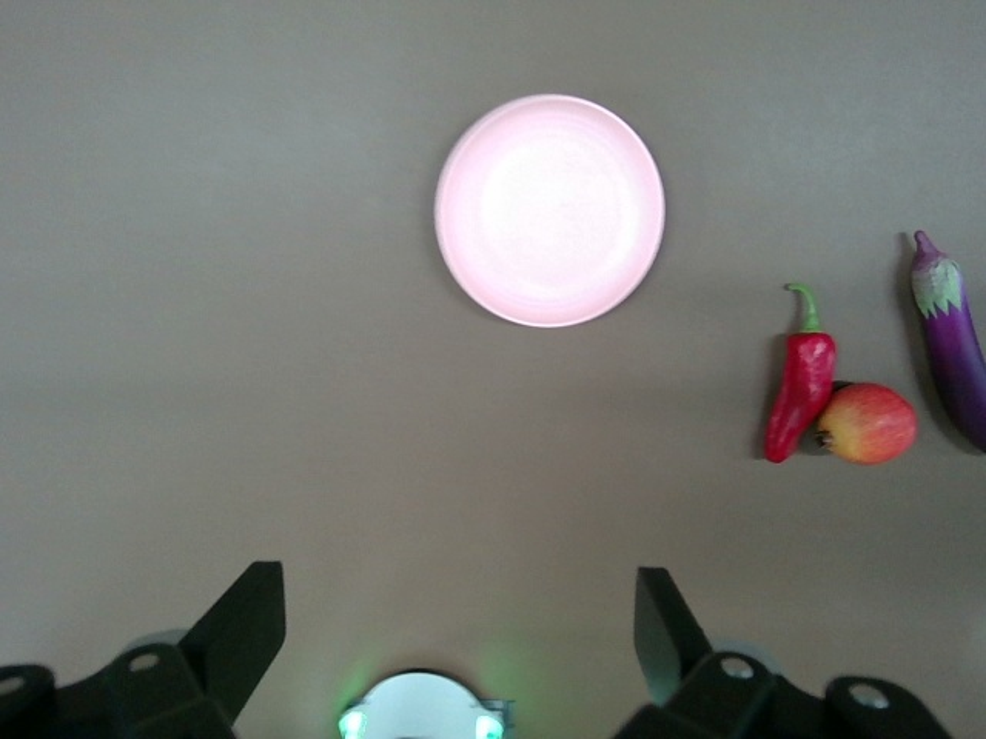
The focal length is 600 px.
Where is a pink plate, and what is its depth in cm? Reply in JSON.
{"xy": [549, 200], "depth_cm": 53.8}
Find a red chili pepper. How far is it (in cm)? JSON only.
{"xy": [809, 368], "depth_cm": 54.9}
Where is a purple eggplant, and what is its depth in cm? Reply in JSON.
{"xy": [957, 362], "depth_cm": 54.7}
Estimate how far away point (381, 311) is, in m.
0.579
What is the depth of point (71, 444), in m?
0.627
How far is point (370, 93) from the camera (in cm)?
52.4
